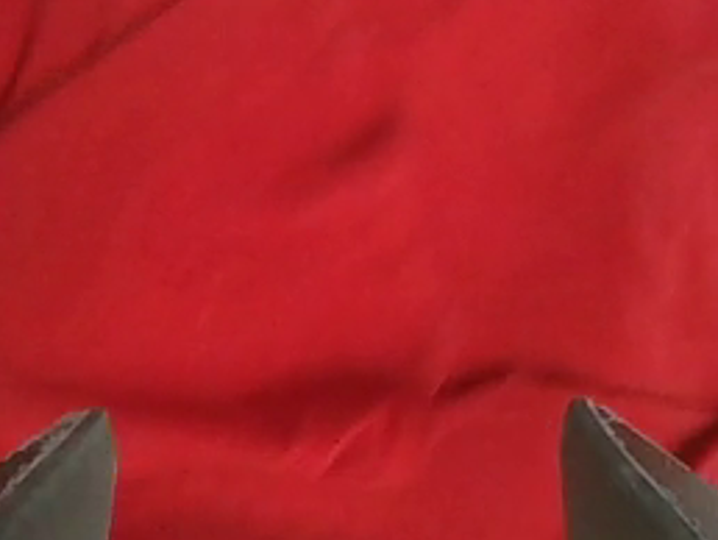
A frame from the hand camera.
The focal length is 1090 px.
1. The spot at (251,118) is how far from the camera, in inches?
13.6 inches
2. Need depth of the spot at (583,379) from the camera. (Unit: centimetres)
51.1 centimetres
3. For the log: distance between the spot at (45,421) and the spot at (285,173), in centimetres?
11.0 centimetres
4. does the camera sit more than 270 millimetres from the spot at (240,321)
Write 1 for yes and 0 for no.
1
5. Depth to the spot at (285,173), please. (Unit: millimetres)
359 millimetres
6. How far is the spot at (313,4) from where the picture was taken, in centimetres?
35.2 centimetres
